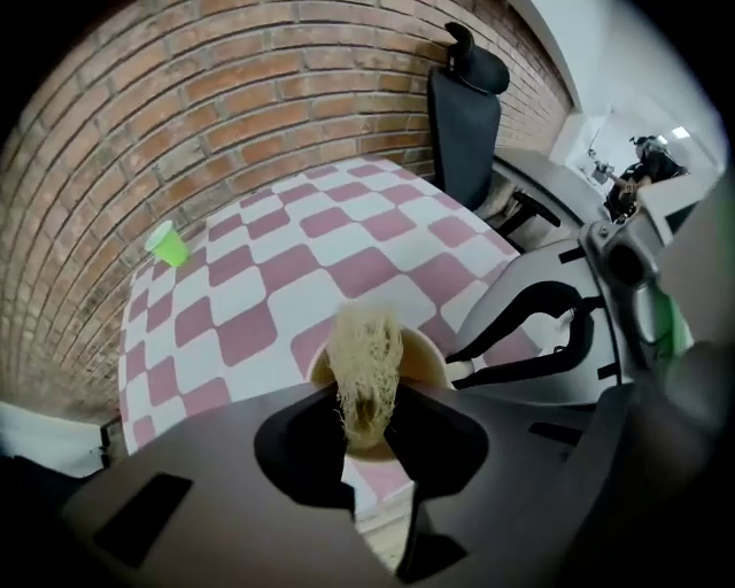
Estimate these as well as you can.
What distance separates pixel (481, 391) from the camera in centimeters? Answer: 8.9
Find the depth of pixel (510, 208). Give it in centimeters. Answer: 119.8
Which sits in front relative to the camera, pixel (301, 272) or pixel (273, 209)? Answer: pixel (301, 272)
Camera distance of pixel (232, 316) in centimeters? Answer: 20.9
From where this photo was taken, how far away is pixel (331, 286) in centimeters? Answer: 23.1
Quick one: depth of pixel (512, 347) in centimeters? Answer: 18.6
